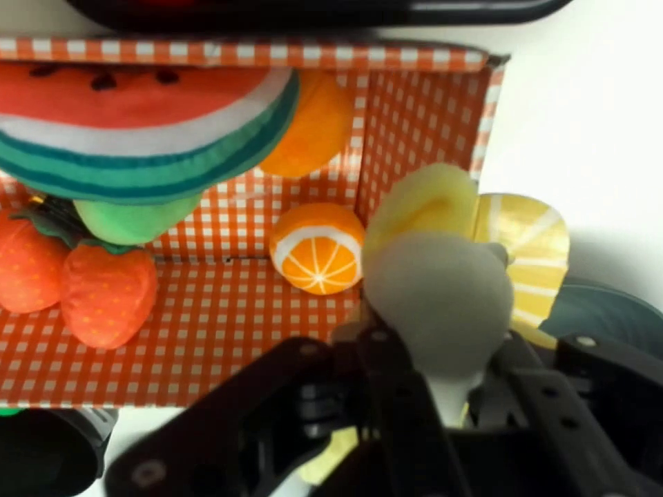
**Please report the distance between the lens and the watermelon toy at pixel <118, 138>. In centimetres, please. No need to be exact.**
17 cm

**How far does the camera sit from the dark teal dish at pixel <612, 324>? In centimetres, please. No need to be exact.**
39 cm

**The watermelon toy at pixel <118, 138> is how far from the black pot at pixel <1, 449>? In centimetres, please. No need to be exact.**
28 cm

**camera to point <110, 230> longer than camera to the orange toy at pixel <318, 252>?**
no

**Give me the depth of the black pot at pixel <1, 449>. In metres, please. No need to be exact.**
0.33 m

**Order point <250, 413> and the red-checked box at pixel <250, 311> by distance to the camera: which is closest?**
point <250, 413>

